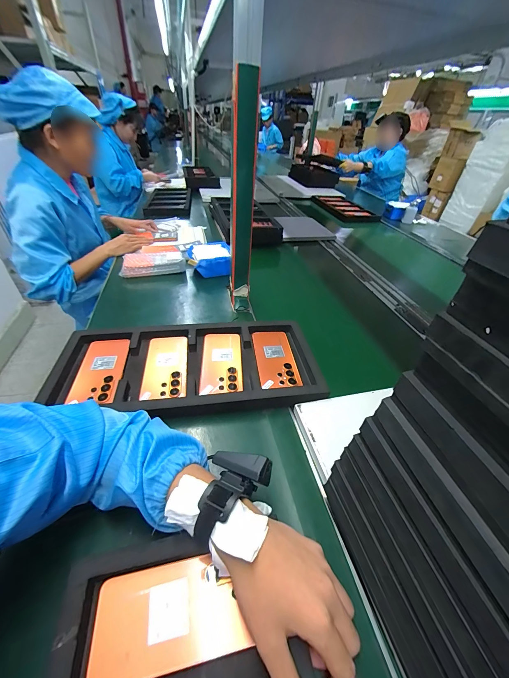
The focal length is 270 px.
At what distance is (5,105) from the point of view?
0.702 meters

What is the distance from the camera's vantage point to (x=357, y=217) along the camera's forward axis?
5.017ft

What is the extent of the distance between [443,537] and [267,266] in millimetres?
1073

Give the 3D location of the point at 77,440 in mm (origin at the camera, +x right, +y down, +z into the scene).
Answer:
(-201, 115, 309)

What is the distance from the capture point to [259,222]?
3.534 feet

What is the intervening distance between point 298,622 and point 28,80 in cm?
113.9

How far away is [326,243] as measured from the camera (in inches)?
45.72

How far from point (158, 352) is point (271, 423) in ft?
0.869

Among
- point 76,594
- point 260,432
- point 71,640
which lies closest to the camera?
point 71,640

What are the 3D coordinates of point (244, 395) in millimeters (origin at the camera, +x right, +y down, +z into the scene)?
(-16, 96, 458)

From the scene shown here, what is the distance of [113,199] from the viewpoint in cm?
184.1

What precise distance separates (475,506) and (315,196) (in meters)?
1.972

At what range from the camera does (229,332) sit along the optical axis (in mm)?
607

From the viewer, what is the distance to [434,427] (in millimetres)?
206

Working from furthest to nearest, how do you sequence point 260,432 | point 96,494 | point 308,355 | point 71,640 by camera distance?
point 308,355 > point 260,432 > point 96,494 > point 71,640

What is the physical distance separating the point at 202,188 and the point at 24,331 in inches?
56.21

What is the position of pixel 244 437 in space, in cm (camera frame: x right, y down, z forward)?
(-1.7, 15.8, 43.9)

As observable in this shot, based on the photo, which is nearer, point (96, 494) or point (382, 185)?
point (96, 494)

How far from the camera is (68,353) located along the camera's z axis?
0.531 meters

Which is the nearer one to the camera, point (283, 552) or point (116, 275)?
point (283, 552)

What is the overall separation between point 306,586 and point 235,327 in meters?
0.449

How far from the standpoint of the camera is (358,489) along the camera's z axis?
0.971 feet

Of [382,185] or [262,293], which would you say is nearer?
[262,293]
